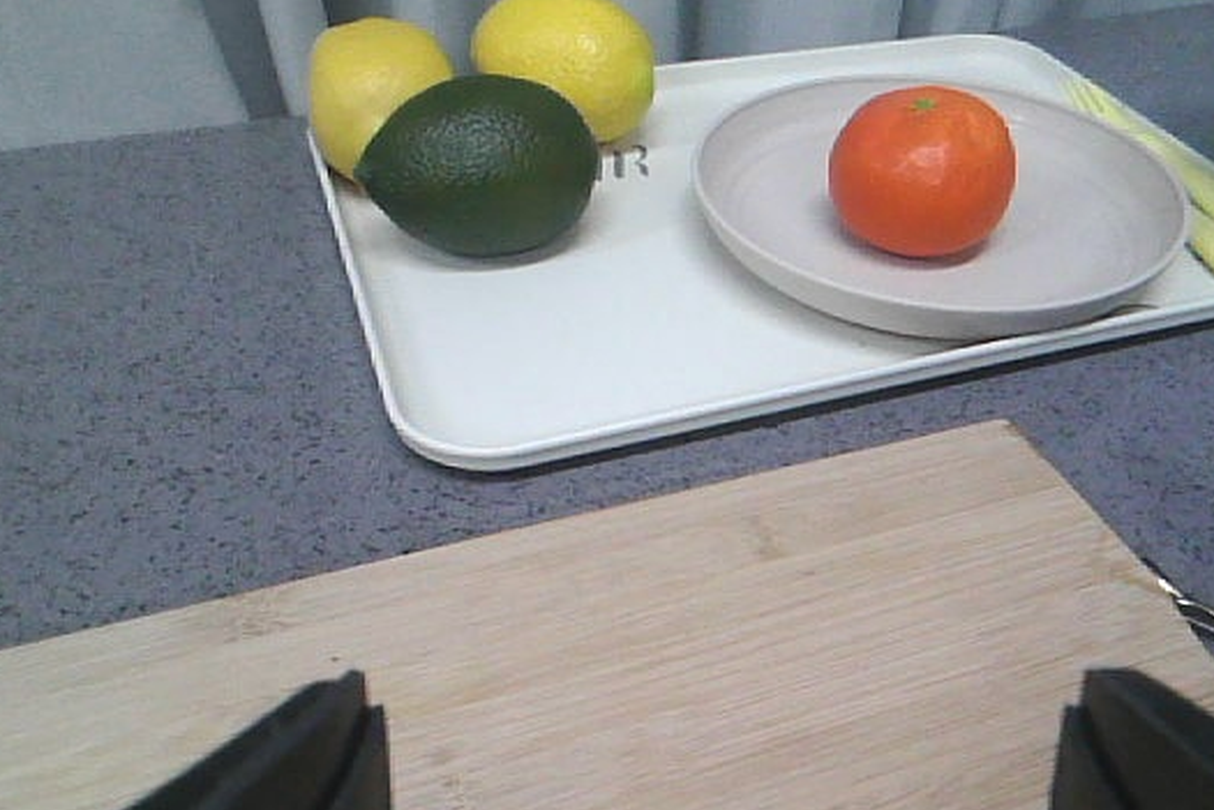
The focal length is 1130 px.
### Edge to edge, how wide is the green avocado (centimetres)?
Roughly 7.4 cm.

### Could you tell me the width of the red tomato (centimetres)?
Roughly 6.9 cm.

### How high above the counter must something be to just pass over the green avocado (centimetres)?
Roughly 6.4 cm.

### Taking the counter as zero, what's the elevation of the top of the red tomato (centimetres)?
Roughly 6.3 cm.

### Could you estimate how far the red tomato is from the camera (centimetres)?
Roughly 41.7 cm.

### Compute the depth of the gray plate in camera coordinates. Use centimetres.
Roughly 49.2 cm.

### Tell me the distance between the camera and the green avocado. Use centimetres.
Roughly 39.9 cm.

